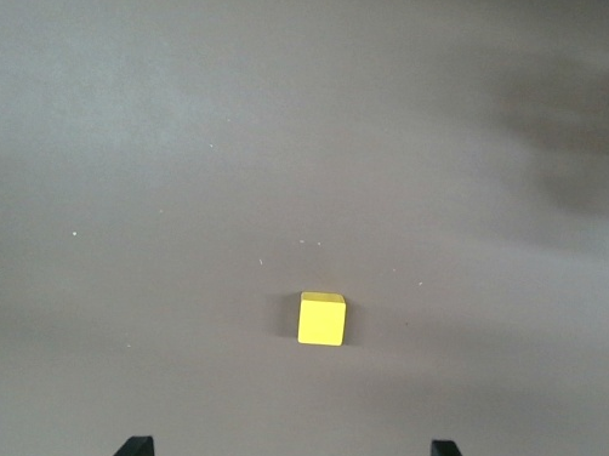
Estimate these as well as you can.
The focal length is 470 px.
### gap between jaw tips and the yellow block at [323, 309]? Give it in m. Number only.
0.356

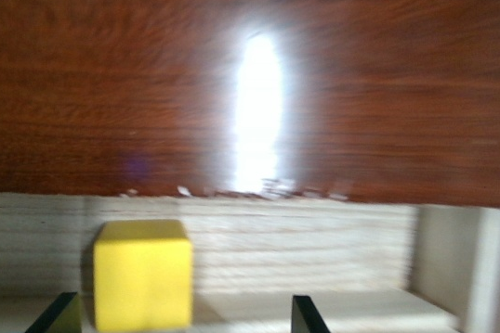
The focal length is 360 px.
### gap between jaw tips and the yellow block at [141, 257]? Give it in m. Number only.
0.034

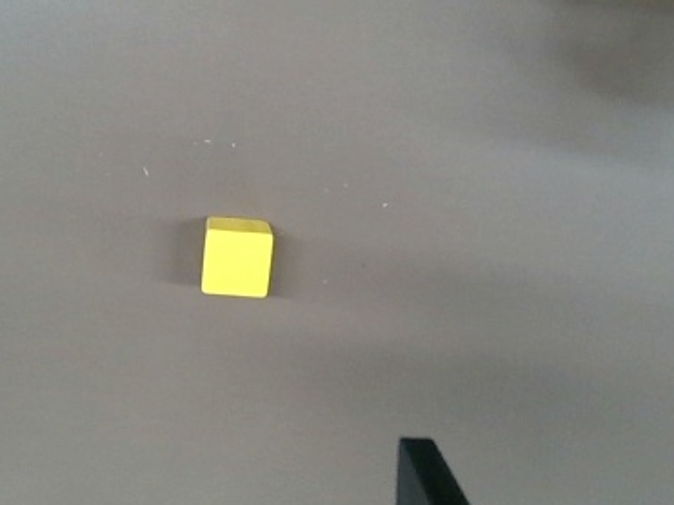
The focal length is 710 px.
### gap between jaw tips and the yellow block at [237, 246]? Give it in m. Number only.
0.357

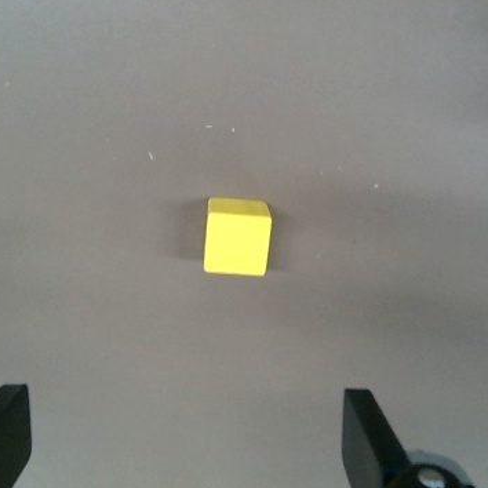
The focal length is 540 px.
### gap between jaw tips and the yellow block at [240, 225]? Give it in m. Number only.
0.255

